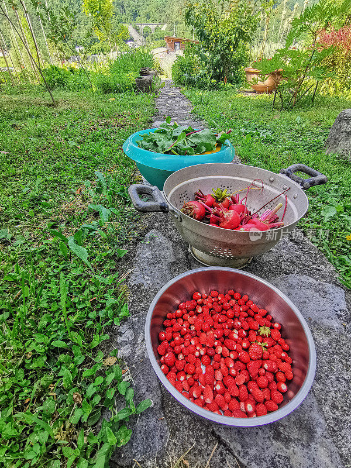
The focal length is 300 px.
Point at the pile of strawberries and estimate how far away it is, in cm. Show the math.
Location: (225, 355)
Opposite edges: (168, 313), (282, 397)
Size in the image = √((282 − 168)² + (397 − 313)²) = 142 px
Real size ≈ 21.7 cm
Distance = focal length × real size ÷ size in the image = 300 × 21.7 ÷ 142 = 45.8 cm
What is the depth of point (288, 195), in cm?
56.8
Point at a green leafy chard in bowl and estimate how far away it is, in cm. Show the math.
Location: (181, 139)
Opposite edges: (136, 141), (226, 139)
Size in the image = √((226 − 136)² + (141 − 139)²) = 90 px
Real size ≈ 22.2 cm
Distance = focal length × real size ÷ size in the image = 300 × 22.2 ÷ 90 = 74.0 cm
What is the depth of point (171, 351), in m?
0.449
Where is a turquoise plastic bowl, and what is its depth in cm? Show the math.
Location: (168, 162)
Opposite edges: (124, 151), (233, 158)
Size in the image = √((233 − 124)² + (158 − 151)²) = 109 px
Real size ≈ 25.5 cm
Distance = focal length × real size ÷ size in the image = 300 × 25.5 ÷ 109 = 70.2 cm
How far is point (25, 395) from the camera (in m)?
0.443
